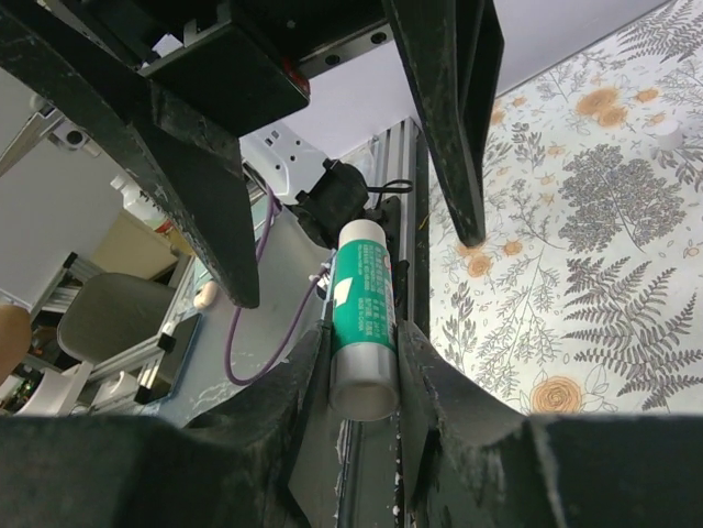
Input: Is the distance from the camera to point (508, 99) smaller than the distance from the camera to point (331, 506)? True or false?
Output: False
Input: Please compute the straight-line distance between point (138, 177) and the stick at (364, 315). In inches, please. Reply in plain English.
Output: 3.6in or so.
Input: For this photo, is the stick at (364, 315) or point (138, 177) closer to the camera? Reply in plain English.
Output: I'd say the stick at (364, 315).
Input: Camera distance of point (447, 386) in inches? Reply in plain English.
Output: Estimated at 3.5in.
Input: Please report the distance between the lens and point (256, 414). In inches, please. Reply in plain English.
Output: 3.0in.
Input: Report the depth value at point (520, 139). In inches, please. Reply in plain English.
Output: Its depth is about 23.2in.
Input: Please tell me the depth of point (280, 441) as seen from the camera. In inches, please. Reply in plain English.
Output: Point (280, 441) sits about 2.6in away.
